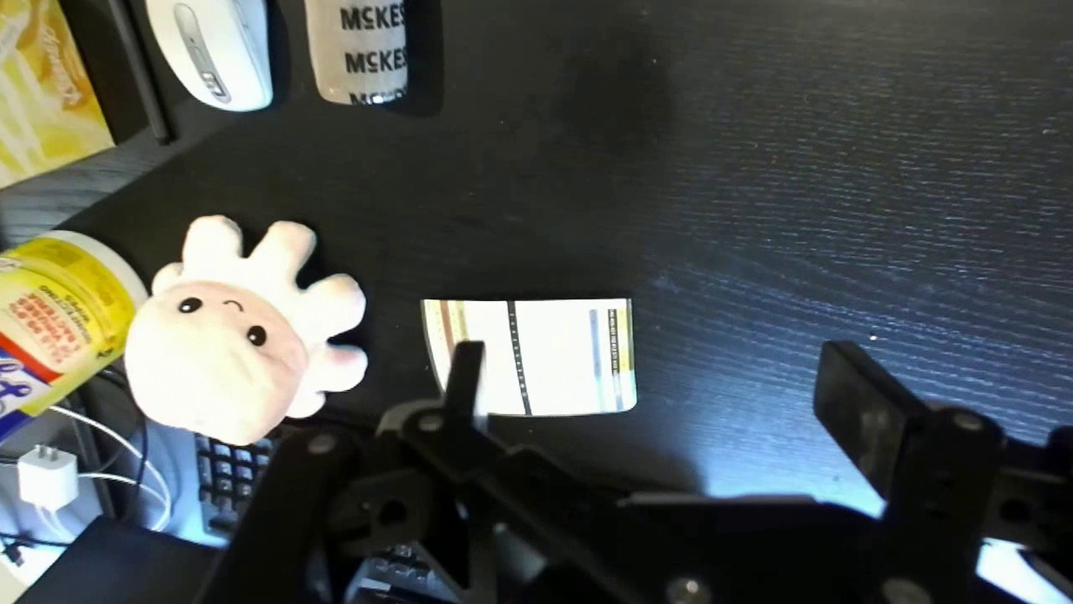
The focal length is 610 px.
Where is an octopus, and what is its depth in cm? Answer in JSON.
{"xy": [221, 361], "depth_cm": 38.6}
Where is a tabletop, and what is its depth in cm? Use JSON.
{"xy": [570, 168], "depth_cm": 38.1}
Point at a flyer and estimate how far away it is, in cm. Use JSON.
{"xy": [558, 356], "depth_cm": 43.8}
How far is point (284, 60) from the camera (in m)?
0.380
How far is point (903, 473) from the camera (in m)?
0.095
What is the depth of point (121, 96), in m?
0.413
